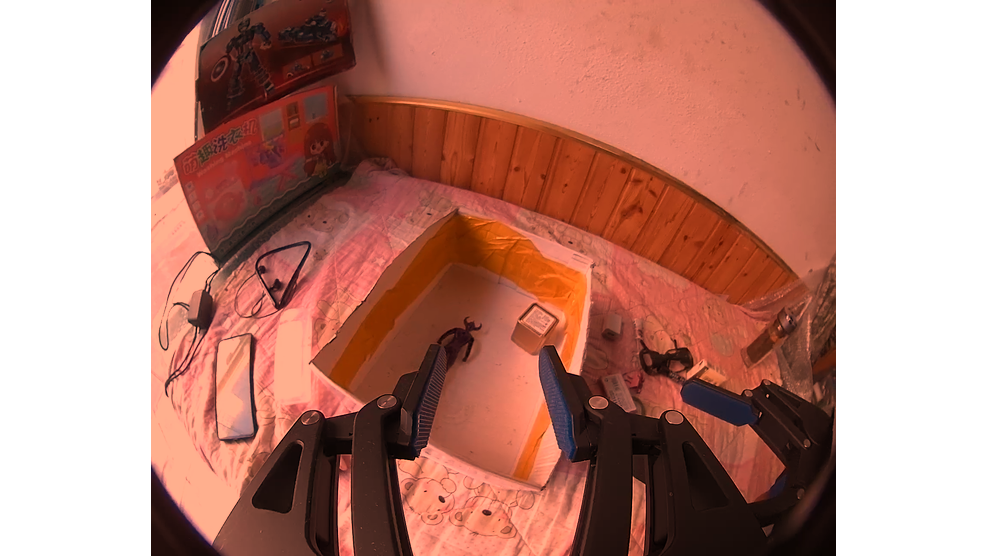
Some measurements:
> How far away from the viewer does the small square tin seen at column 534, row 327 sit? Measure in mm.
348
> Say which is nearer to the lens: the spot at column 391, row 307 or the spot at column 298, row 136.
spot at column 391, row 307
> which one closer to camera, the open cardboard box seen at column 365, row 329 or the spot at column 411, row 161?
open cardboard box seen at column 365, row 329
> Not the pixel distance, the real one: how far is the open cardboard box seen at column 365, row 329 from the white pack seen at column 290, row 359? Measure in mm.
152
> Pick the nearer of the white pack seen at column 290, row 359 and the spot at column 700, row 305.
white pack seen at column 290, row 359
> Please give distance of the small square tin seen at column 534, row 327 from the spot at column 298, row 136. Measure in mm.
714
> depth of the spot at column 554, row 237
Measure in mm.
591
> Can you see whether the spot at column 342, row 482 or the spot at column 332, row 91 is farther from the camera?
spot at column 332, row 91
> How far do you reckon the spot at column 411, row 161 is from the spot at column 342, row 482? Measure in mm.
731
